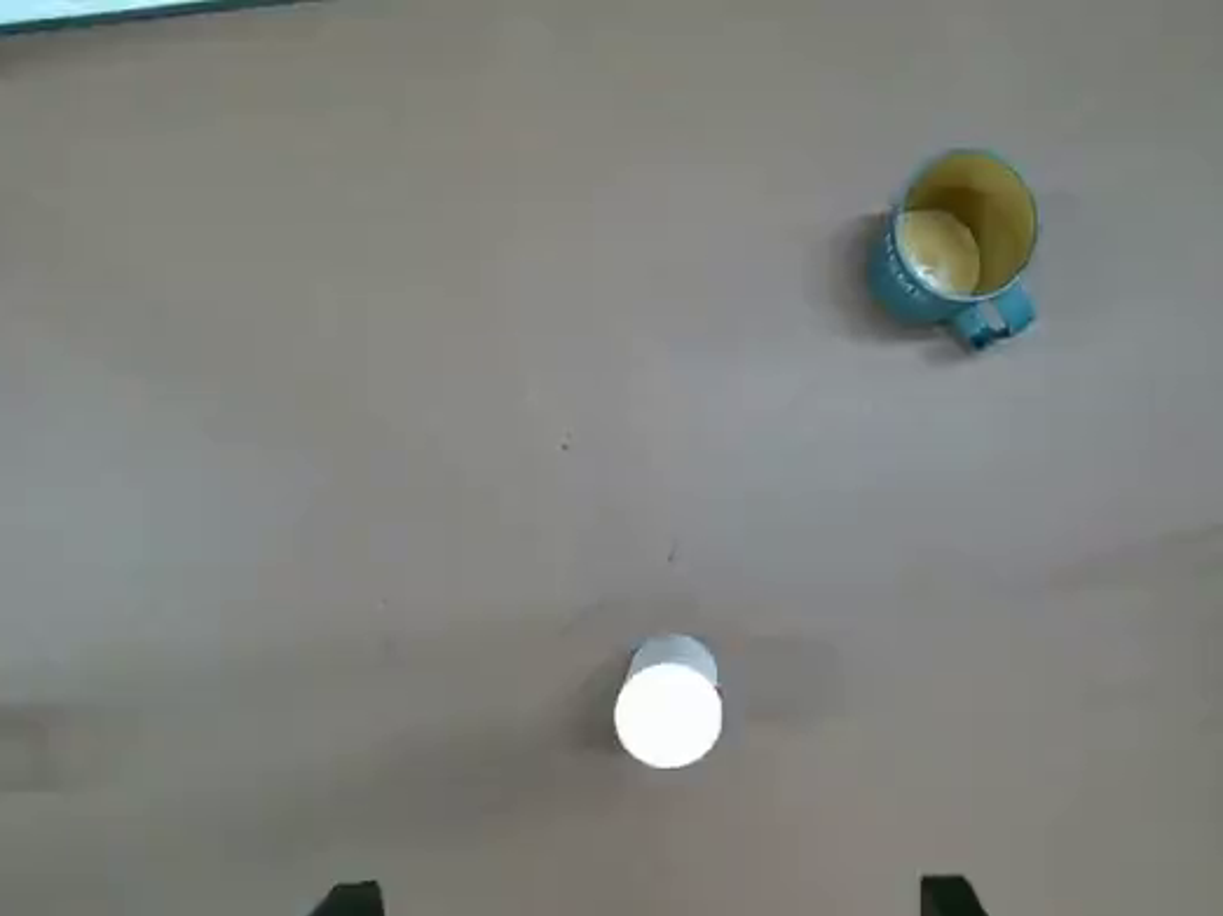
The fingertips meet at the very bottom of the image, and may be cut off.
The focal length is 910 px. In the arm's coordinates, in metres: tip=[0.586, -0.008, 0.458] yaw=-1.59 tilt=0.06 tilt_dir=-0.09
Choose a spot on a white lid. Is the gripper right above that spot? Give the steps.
White lid: at (668, 713)
Spot straight below the gripper: (697, 613)
Error right in the image: about -0.014 m
Error up in the image: about -0.041 m
Image right, in the arm's axes = (cos(yaw), sin(yaw)) = (cos(-1.59), sin(-1.59)) = (-0.019, -1.000)
Image up, in the arm's axes = (-sin(yaw), cos(yaw)) = (1.000, -0.019)
Move = error right * image right + error up * image up = -0.014 * (-0.019, -1.000) + (-0.041) * (1.000, -0.019) = (-0.041, 0.015) m
Goal = tip + move = (0.586, -0.008) + (-0.041, 0.015) = (0.545, 0.007) m
Distance to move = sqrt((-0.041)^2 + 0.015^2) = 0.044 m
Lined up (within 0.02 m)? 0.044 >= 0.02, so no
